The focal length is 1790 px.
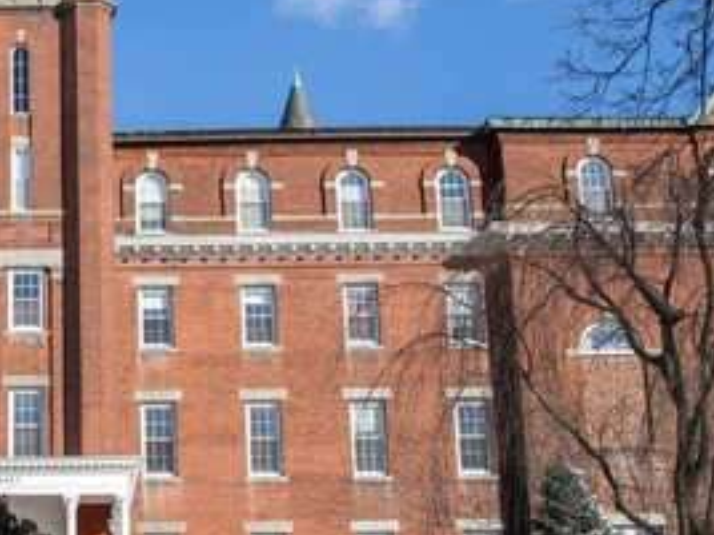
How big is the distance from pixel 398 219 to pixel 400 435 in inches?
229

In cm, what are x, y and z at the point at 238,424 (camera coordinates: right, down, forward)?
(-304, 399, 4599)

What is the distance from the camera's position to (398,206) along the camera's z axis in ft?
158

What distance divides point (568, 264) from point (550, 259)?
3.98 metres

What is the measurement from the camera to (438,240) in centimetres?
4789

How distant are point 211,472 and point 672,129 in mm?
28200

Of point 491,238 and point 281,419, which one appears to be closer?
point 491,238

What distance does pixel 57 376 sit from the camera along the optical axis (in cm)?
4389

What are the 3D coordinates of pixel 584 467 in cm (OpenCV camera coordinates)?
(530, 467, 4390)

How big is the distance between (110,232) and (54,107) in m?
3.52

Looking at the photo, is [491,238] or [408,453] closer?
[491,238]

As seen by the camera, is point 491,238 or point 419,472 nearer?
point 491,238

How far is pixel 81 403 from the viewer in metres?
43.3

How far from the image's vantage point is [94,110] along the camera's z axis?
44637 millimetres

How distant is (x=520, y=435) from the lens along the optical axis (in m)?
40.6

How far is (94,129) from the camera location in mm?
44583

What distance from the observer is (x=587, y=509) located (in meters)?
43.2

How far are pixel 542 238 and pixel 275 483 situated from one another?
743 inches

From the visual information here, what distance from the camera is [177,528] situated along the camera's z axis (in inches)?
1778

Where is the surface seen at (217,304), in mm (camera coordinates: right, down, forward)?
(-3640, 971, 46678)

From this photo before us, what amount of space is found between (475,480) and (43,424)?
36.2 ft
